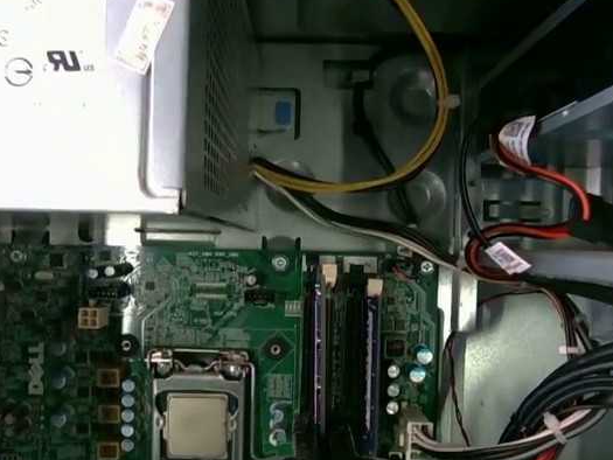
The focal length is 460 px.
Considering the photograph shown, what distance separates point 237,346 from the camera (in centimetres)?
22.7

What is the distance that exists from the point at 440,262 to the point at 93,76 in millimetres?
173

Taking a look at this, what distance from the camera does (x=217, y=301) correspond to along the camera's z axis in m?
0.228

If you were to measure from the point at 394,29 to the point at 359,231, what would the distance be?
0.099 meters

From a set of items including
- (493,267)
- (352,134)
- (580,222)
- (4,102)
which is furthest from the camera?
(352,134)

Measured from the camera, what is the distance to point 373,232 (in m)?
0.229

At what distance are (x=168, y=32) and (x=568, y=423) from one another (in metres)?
0.188

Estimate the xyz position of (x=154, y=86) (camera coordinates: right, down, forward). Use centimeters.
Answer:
(-2.9, -2.7, 8.9)

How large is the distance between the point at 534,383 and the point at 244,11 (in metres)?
0.229

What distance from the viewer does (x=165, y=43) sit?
8.9 cm

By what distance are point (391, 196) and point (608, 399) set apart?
0.127 metres

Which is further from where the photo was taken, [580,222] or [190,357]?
[190,357]

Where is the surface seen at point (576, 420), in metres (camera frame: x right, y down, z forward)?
(0.102, 0.072, 0.173)

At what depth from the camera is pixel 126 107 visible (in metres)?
0.089

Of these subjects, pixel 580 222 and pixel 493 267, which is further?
pixel 493 267

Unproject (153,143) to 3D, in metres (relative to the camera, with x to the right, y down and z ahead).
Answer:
(-0.029, -0.017, 0.089)

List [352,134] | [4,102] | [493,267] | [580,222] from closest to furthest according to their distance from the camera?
1. [4,102]
2. [580,222]
3. [493,267]
4. [352,134]

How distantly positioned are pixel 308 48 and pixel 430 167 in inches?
3.47

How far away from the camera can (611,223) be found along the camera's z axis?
0.156 meters

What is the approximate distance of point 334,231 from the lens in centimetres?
23.8

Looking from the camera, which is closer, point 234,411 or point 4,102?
point 4,102

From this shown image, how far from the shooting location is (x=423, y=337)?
22.8cm

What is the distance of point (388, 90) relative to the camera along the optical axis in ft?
0.798
